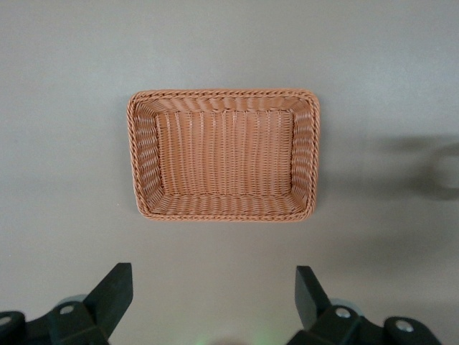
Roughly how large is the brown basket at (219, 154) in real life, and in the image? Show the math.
Physical size ≈ 34.4 cm
Opposite edges: (131, 155), (318, 155)
Size in the image = 318 − 131 = 187 px
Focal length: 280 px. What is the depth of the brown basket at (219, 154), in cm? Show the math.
Depth = focal length × physical size ÷ size in the image = 280 × 34.4 ÷ 187 = 51.5 cm
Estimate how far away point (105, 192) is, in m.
0.601
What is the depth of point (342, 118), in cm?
54.9
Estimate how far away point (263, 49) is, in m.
0.524
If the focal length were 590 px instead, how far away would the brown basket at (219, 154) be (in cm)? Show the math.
Depth = focal length × physical size ÷ size in the image = 590 × 34.4 ÷ 187 = 108.5 cm
